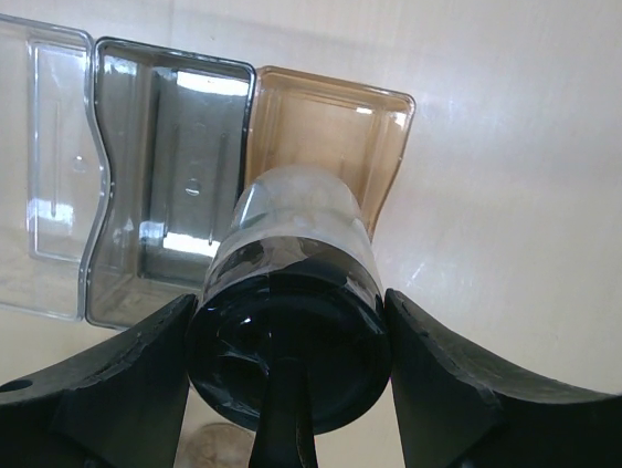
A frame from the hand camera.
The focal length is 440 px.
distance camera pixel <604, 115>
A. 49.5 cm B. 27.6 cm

B.

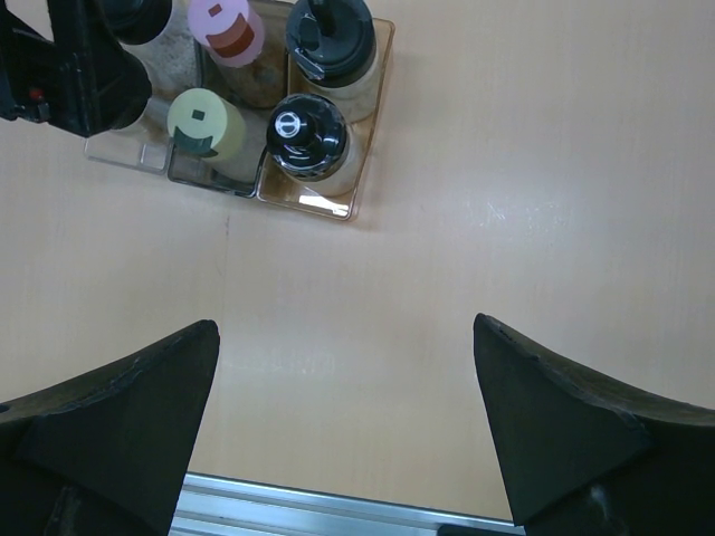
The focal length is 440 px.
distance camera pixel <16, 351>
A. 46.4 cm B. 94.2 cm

A.

